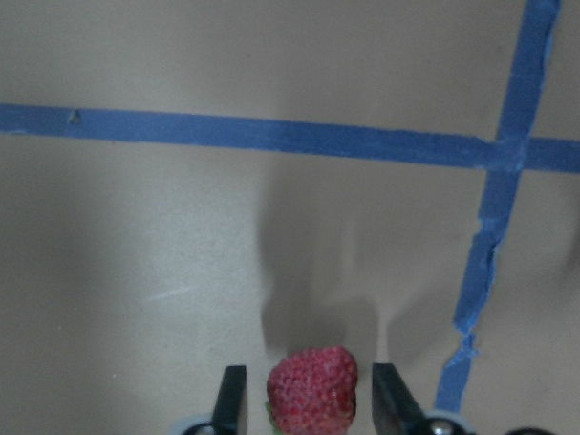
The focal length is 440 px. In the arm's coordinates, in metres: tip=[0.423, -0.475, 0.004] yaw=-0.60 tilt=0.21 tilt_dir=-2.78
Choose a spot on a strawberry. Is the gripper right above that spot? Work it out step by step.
Strawberry: at (311, 384)
Where the gripper would land: (309, 390)
Gap right in the picture ≈ 0.002 m
Gap up in the picture ≈ 0.012 m
Picture right, in the arm's axes = (cos(yaw), sin(yaw)) = (cos(-0.60), sin(-0.60)) = (0.825, -0.565)
Picture up, in the arm's axes = (-sin(yaw), cos(yaw)) = (0.565, 0.825)
Move = gap right * picture right + gap up * picture up = 0.002 * (0.825, -0.565) + 0.012 * (0.565, 0.825) = (0.008, 0.009) m
Target = tip + move = (0.423, -0.475) + (0.008, 0.009) = (0.431, -0.466) m
Length of the move = sqrt(0.008^2 + 0.009^2) = 0.012 m
Lined up (within 0.02 m)? 0.012 < 0.02, so yes
